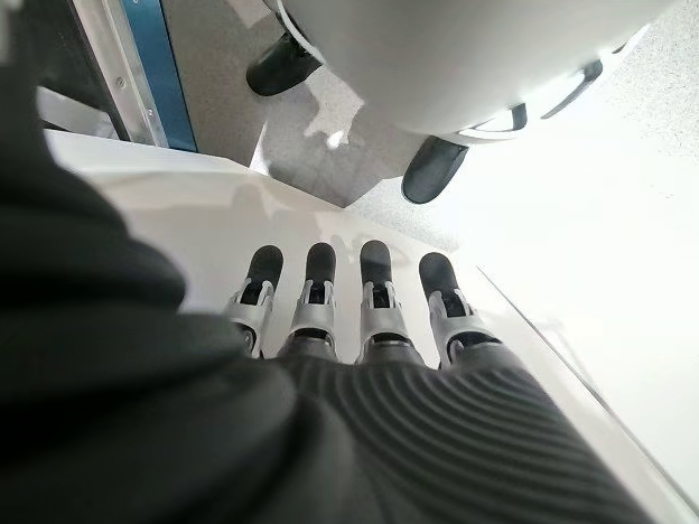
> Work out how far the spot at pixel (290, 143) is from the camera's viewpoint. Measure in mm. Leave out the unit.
522
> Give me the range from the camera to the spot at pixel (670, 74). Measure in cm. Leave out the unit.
47.8
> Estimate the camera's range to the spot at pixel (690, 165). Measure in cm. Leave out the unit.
49.7
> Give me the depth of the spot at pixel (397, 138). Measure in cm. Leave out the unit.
50.4
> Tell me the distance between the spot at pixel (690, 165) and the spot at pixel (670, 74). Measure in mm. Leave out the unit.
128
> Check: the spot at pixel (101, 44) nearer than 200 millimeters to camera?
no
